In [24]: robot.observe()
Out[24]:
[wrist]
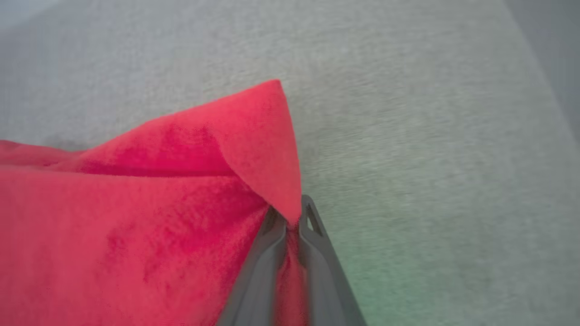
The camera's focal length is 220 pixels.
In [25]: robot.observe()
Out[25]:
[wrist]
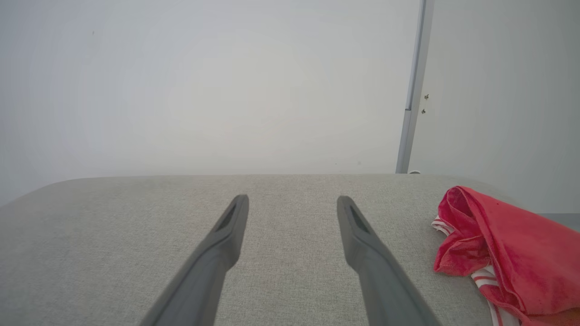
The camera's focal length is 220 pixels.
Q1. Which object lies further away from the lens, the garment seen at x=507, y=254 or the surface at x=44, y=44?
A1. The surface at x=44, y=44.

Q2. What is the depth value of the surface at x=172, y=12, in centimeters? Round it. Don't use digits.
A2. Forty-nine centimetres.

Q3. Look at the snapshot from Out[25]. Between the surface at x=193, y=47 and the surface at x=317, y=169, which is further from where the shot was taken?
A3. The surface at x=317, y=169.

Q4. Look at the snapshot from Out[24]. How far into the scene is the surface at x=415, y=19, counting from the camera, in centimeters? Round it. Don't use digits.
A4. Fifteen centimetres.

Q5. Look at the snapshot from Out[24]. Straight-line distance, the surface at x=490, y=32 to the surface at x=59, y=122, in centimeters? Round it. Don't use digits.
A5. Thirty-two centimetres.

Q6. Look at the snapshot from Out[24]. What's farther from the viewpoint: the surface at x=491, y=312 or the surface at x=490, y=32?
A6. The surface at x=490, y=32.

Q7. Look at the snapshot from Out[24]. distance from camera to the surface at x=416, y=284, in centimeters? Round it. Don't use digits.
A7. Twelve centimetres.

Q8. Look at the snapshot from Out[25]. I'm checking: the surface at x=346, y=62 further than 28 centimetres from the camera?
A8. Yes.

